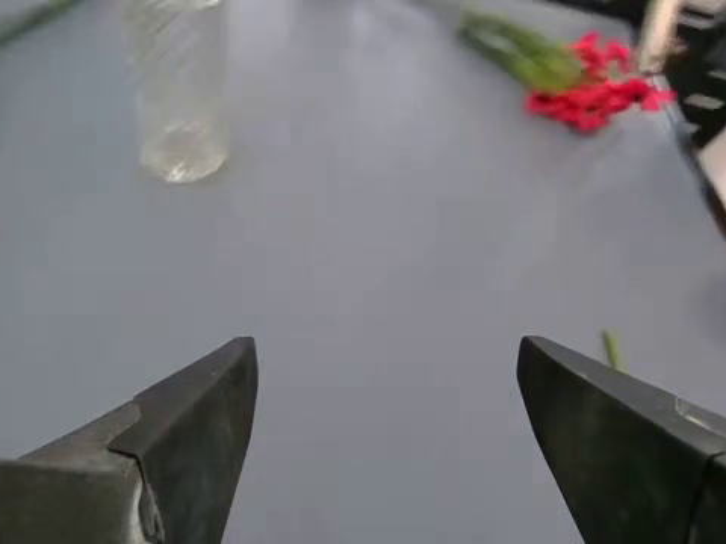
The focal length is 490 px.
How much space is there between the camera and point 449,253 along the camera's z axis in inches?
13.02

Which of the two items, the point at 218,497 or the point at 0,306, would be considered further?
the point at 0,306

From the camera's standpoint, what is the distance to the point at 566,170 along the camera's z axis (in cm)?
41.5

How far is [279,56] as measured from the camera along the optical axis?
41.5 centimetres

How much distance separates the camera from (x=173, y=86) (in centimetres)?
26.4

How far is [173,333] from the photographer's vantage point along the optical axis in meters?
0.252

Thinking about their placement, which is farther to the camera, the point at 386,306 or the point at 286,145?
the point at 286,145

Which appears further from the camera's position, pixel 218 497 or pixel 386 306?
pixel 386 306

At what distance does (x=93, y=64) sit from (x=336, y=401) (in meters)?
0.309

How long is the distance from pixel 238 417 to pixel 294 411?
0.160 meters

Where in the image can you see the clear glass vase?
(177, 83)

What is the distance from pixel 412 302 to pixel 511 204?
13.0 cm

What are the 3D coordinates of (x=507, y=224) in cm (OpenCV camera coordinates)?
(10.5, -3.4, 36.0)

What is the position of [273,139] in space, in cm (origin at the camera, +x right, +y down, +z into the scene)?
(-6.5, -9.6, 35.4)

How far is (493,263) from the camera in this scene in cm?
33.5

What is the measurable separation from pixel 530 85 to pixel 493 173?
141 millimetres

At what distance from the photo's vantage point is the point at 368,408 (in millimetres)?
254

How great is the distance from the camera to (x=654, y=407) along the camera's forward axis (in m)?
0.072
